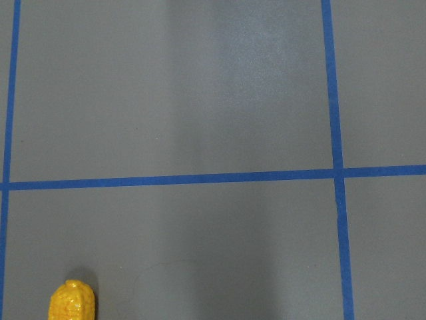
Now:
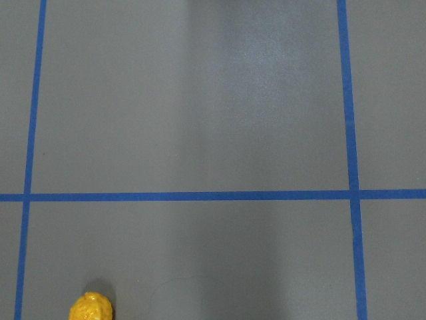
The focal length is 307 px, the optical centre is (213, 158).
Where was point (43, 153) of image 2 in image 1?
[21, 140]
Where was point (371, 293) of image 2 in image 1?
[356, 272]
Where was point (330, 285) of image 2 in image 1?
[315, 265]
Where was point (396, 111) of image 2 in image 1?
[380, 88]
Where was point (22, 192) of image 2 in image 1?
[1, 181]
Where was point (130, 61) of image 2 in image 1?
[108, 43]
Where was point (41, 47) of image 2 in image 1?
[17, 31]
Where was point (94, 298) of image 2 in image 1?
[75, 285]
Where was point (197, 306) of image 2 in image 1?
[181, 291]
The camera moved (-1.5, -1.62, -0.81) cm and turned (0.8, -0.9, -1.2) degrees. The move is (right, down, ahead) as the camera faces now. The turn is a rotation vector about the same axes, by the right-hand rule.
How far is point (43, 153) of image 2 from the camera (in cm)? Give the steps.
In image 1: (21, 140)
Lens distortion: small
Corrected for the turn = (21, 140) rotated by (-0.8, 0.9, 1.2) degrees = (28, 141)
Disparity in x = 28 − 43 = -15 px
Pixels from centre = 28 − 213 = -185 px
Depth = (focal length × move right − pixels from centre × move ahead) / disparity = (307 × (-1.5) − (-185) × (-0.81)) / (-15) = (-460.5 − 149.85) / (-15) = -610.35 / (-15) = 40.7 cm
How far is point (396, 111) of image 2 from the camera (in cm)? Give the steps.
In image 1: (380, 88)
Lens distortion: small
Corrected for the turn = (380, 88) rotated by (-0.8, 0.9, 1.2) degrees = (387, 95)
Disparity in y = 95 − 111 = -16 px
Pixels from centre = 95 − 158 = -63 px
Depth = (focal length × move down − pixels from centre × move ahead) / disparity = (307 × (-1.62) − (-63) × (-0.81)) / (-16) = (-497.34 − 51.03) / (-16) = -548.37 / (-16) = 34.3 cm
